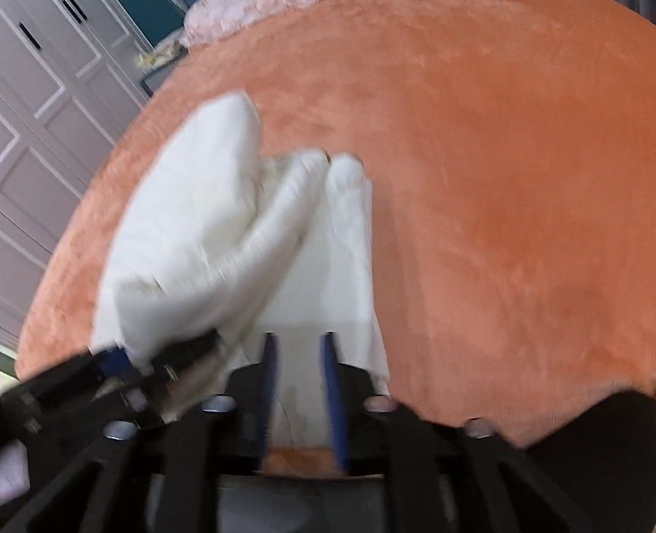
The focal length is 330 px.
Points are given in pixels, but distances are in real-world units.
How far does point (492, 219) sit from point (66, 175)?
5.307 feet

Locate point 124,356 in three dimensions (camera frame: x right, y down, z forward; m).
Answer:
(-0.106, 0.049, 0.143)

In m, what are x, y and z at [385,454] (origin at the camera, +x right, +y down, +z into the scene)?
(0.014, 0.043, 0.065)

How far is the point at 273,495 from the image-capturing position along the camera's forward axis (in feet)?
0.649

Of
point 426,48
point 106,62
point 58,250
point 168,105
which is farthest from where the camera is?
point 106,62

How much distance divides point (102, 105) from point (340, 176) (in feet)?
5.909

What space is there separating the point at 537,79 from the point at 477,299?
365 millimetres

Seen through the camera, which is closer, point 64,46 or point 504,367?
point 504,367

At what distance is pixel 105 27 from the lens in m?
1.238

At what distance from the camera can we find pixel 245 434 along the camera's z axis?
70mm

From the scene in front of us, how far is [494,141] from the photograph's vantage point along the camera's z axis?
12.15 inches

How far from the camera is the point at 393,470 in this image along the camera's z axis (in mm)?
57

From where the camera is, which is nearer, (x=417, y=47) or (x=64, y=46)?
(x=417, y=47)

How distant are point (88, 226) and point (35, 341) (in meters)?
0.272

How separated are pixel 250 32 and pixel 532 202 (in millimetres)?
1241

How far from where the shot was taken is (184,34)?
123.0cm

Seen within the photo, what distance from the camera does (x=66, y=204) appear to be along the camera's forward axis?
3.591 feet

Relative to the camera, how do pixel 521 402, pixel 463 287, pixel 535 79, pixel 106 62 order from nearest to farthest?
1. pixel 521 402
2. pixel 463 287
3. pixel 535 79
4. pixel 106 62

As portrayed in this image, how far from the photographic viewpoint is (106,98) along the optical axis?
4.342ft

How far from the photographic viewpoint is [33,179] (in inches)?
36.05

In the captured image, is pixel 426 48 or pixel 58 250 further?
pixel 58 250

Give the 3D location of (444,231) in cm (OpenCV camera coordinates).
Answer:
(10.3, -3.0, 27.4)

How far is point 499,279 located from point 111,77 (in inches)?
82.34
